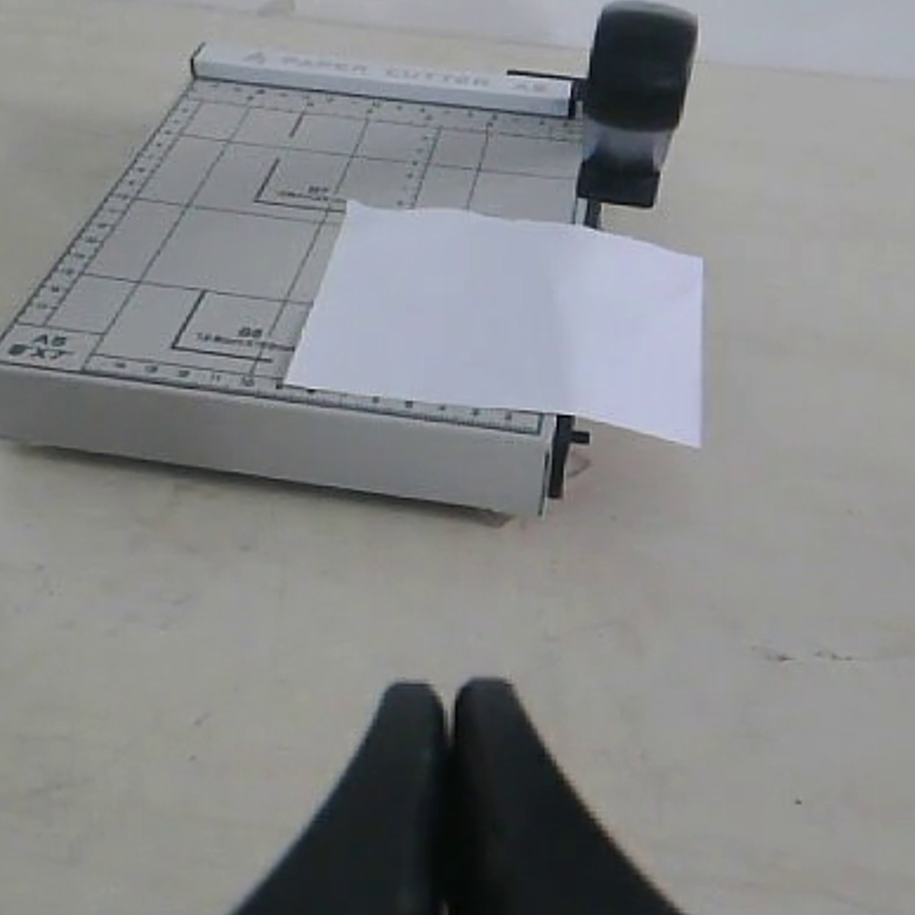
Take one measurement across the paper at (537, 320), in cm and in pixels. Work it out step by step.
True size ≈ 12.9 cm
Edges: (318, 288), (701, 345)
Apparent size = sqrt((701 - 318)^2 + (345 - 288)^2) = 387 px
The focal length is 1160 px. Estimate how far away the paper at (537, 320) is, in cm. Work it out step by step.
Distance = focal length * true size / apparent size = 1160 * 12.9 / 387 = 38.7 cm
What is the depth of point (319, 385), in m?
0.353
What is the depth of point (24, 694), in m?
0.315
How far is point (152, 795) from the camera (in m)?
0.294
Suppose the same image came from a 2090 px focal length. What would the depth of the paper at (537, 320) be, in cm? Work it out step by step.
Distance = focal length * true size / apparent size = 2090 * 12.9 / 387 = 69.7 cm
